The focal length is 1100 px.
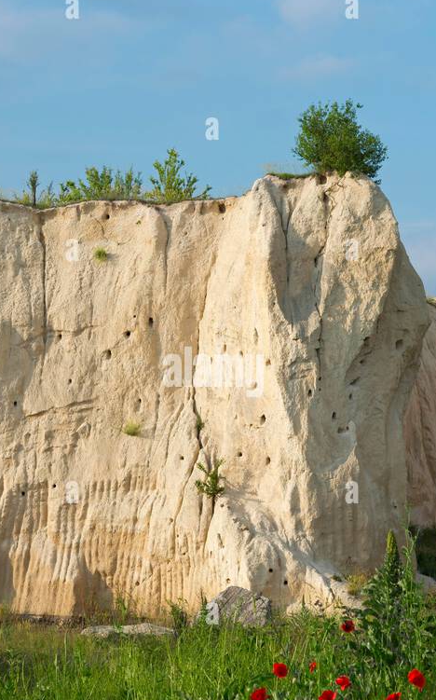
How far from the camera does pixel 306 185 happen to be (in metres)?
16.6

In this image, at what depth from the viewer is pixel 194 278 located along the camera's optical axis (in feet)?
55.9

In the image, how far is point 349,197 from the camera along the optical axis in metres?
16.3

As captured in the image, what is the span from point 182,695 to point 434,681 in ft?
5.67

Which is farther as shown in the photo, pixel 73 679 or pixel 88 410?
pixel 88 410

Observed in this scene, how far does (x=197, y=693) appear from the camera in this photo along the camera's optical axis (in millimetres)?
7689

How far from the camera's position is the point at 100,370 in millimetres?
17097

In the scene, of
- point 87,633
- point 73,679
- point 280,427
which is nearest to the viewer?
point 73,679

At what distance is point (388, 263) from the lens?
1587 cm

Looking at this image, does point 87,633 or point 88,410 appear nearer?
point 87,633

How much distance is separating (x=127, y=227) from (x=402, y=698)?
12.1 metres

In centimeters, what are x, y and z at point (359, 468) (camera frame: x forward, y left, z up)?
(1520, -195, -164)

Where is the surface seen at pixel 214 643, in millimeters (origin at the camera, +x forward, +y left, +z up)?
(10437, 31, -2815)

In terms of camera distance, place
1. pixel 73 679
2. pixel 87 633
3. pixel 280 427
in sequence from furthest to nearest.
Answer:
pixel 280 427
pixel 87 633
pixel 73 679

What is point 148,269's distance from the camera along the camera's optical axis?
1716cm

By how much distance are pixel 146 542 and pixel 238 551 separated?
1.97 meters

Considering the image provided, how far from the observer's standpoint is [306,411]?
1522cm

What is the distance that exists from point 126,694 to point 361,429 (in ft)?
27.0

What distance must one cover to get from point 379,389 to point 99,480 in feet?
14.5

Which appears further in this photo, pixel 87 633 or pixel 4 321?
pixel 4 321

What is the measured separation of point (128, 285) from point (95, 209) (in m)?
1.61

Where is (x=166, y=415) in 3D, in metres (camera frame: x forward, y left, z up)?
(16.51, 0.78, -0.98)

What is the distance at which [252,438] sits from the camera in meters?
15.6
